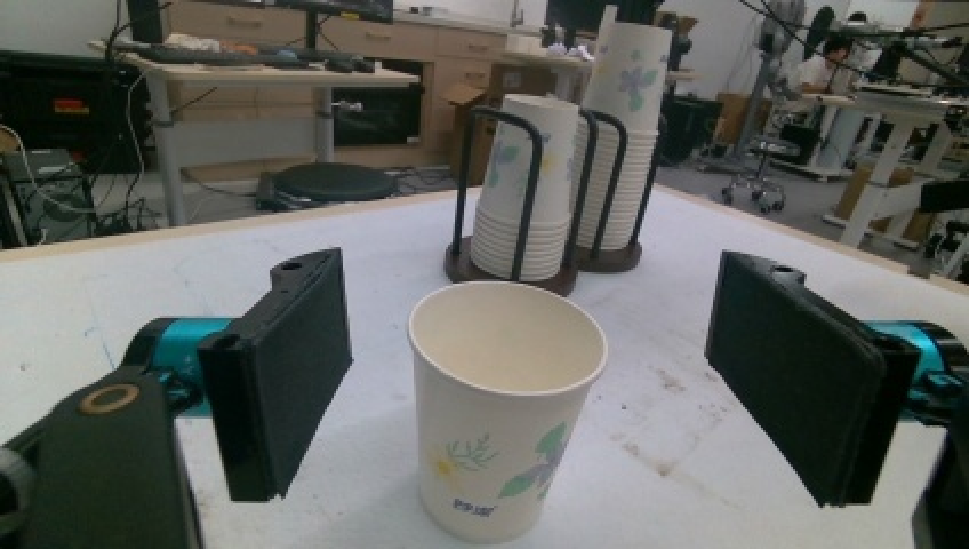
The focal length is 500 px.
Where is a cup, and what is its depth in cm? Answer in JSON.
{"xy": [510, 348], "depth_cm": 21.1}
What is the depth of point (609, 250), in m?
0.446
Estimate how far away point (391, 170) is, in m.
2.839
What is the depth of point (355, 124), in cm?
264.1
